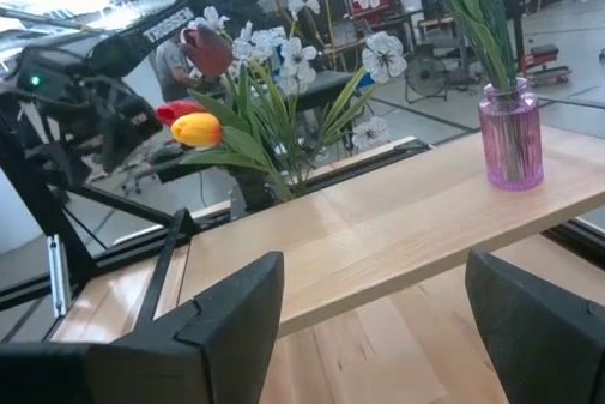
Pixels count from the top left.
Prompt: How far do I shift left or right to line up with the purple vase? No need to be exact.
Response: Right 120 mm

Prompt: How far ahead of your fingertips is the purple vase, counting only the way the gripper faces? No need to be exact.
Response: 206 mm

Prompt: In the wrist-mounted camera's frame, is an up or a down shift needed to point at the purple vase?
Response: Up

